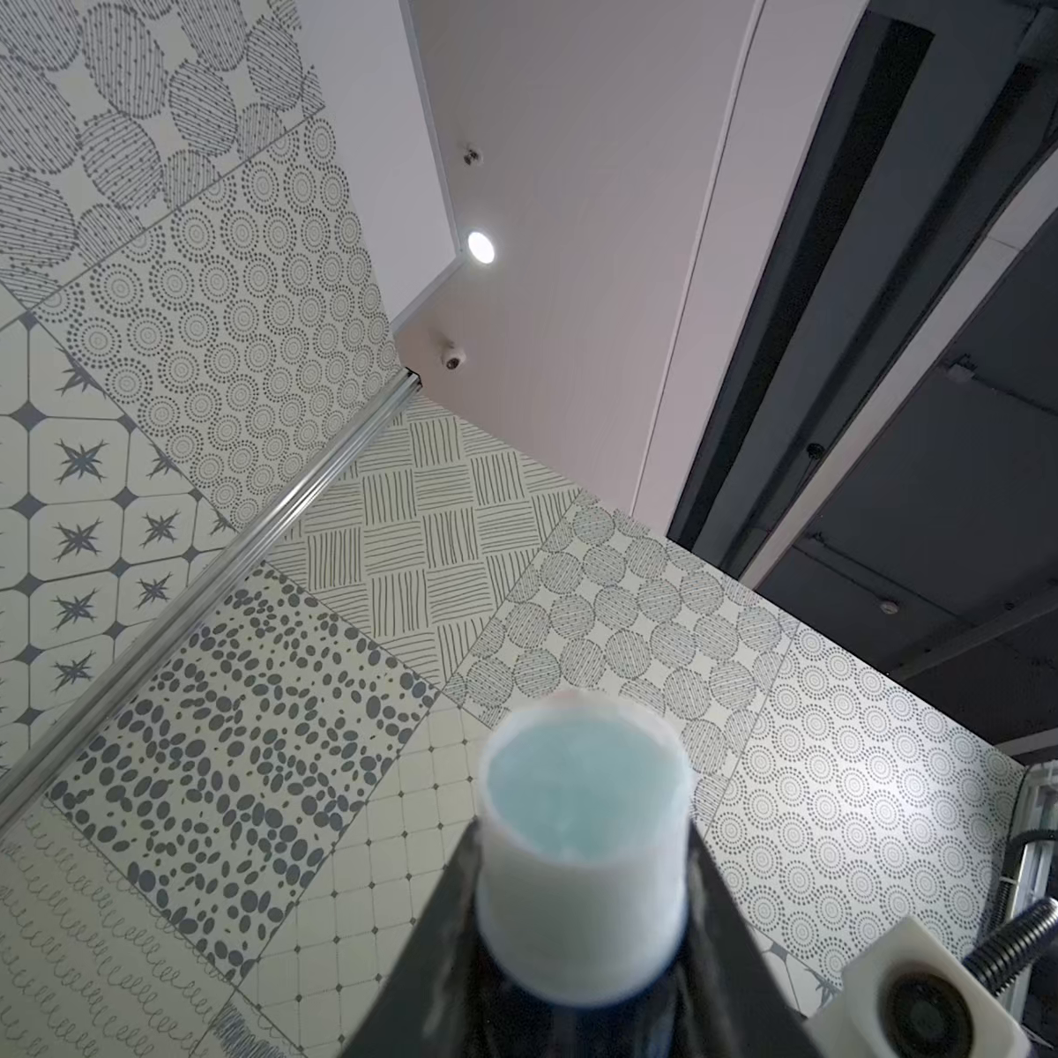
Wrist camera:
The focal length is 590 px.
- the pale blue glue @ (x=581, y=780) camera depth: 6.6 cm
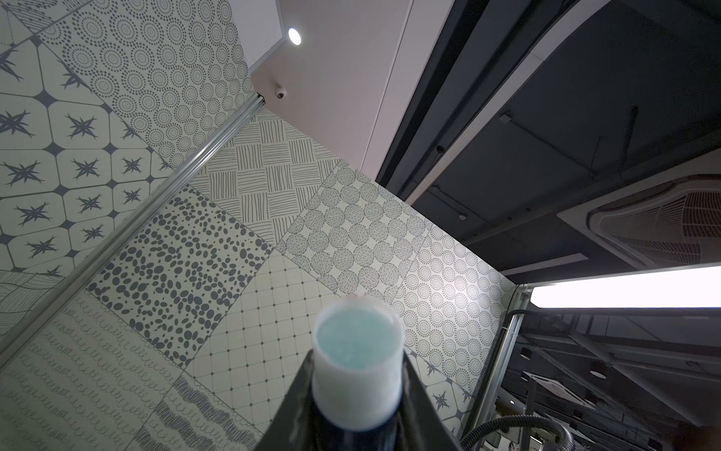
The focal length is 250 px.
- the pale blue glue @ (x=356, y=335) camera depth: 6.6 cm
